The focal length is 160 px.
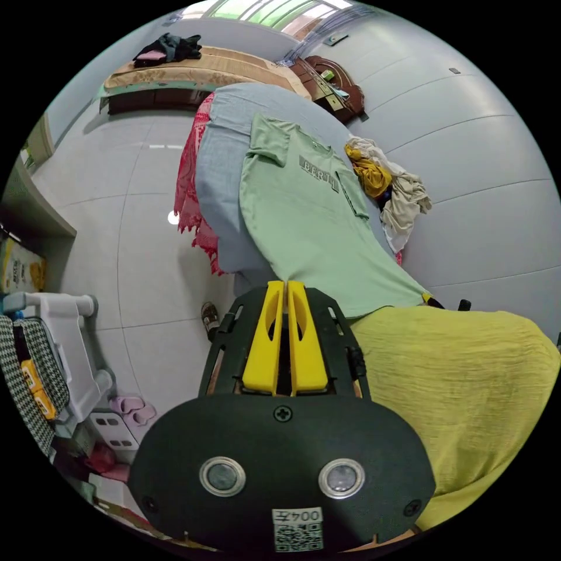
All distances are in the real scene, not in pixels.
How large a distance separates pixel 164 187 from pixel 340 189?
119.2 cm

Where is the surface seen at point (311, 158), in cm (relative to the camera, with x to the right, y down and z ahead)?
(10.9, -49.3, 51.8)

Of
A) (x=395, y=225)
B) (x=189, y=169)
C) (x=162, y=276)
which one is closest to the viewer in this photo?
(x=189, y=169)

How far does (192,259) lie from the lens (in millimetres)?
1010

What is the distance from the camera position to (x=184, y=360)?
89.3cm

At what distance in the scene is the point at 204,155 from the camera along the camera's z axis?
0.294 metres

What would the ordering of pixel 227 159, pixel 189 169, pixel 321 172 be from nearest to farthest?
1. pixel 227 159
2. pixel 189 169
3. pixel 321 172

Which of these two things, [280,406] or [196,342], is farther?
[196,342]

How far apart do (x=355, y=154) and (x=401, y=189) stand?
33.1 centimetres

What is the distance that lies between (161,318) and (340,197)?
1169 millimetres

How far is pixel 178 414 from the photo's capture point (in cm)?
4.2

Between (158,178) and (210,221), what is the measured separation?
1121 mm

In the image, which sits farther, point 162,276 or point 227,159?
point 162,276

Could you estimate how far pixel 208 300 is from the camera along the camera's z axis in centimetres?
104.6

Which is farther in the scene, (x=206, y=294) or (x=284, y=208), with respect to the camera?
(x=206, y=294)

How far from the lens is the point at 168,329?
0.868m

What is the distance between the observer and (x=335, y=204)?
0.555 meters

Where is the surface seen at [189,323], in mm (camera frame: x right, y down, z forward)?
(-605, 239, 952)

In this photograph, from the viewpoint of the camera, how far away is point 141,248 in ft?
2.663

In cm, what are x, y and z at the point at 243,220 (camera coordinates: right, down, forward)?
(-8.5, -14.4, 33.8)

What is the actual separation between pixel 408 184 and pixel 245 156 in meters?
0.923

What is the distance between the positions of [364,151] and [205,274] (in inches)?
50.61

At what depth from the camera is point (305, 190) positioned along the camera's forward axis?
471mm
